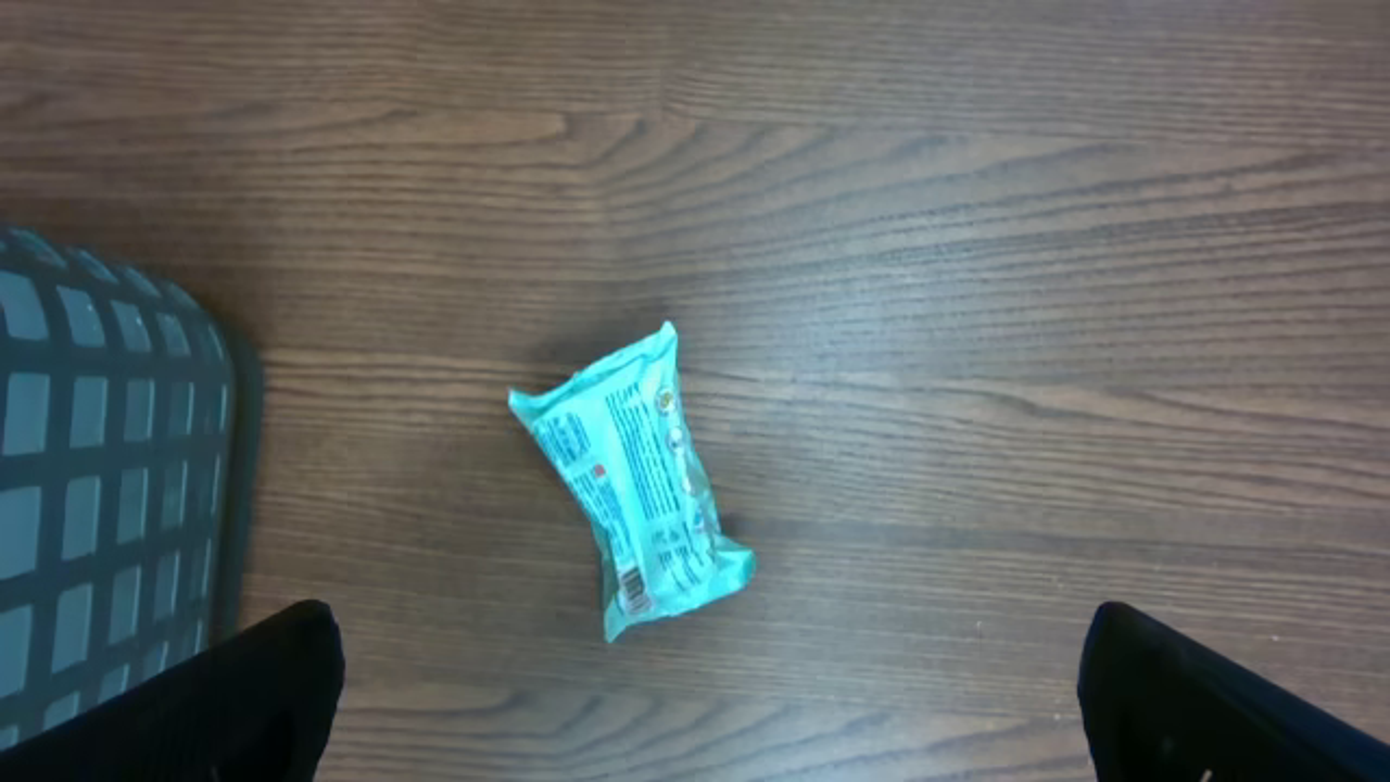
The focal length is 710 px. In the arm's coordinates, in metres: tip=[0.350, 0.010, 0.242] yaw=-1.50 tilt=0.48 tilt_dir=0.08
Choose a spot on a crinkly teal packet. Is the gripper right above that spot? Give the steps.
Crinkly teal packet: pixel (604, 424)
Going straight down, the gripper lands at: (699, 479)
Offset right in the image ≈ -0.042 m
Offset up in the image ≈ 0.025 m
Image right, in the arm's axes = (cos(yaw), sin(yaw)) = (cos(-1.50), sin(-1.50)) = (0.071, -0.997)
Image up, in the arm's axes = (-sin(yaw), cos(yaw)) = (0.997, 0.071)
Move = offset right × image right + offset up × image up = -0.042 × (0.071, -0.997) + 0.025 × (0.997, 0.071) = (0.022, 0.044) m
Goal = tip + move = (0.350, 0.010) + (0.022, 0.044) = (0.372, 0.054) m
Distance to move = √(0.022² + 0.044²) = 0.049 m
Lined up (within 0.02 m)? 0.049 ≥ 0.02, so no
